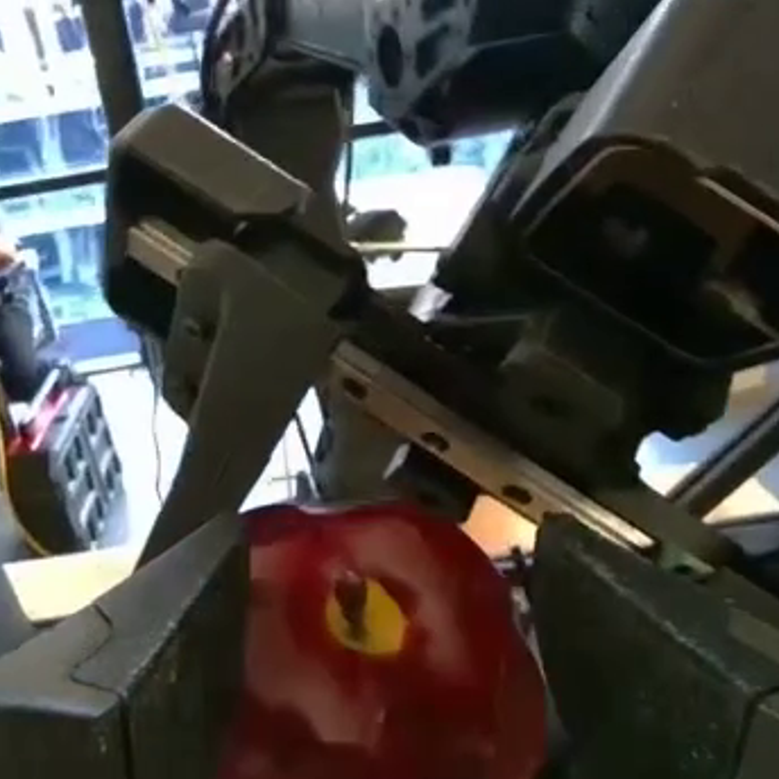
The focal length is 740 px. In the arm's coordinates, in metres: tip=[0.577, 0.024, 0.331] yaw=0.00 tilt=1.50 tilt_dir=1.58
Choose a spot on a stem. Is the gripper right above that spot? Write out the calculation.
Stem: pixel (354, 603)
Going straight down, the gripper lands at: (385, 563)
Gap right in the picture ≈ -0.005 m
Gap up in the picture ≈ -0.007 m
Picture right, in the arm's axes = (cos(yaw), sin(yaw)) = (cos(0.00), sin(0.00)) = (1.000, 0.000)
Picture up, in the arm's axes = (-sin(yaw), cos(yaw)) = (0.000, 1.000)
Move = gap right × picture right + gap up × picture up = -0.005 × (1.000, 0.000) + (-0.007) × (0.000, 1.000) = (-0.005, -0.007) m
Target = tip + move = (0.577, 0.024) + (-0.005, -0.007) = (0.572, 0.017) m
Distance to move = √((-0.005)² + (-0.007)²) = 0.009 m
Lined up (within 0.02 m)? 0.009 < 0.02, so yes
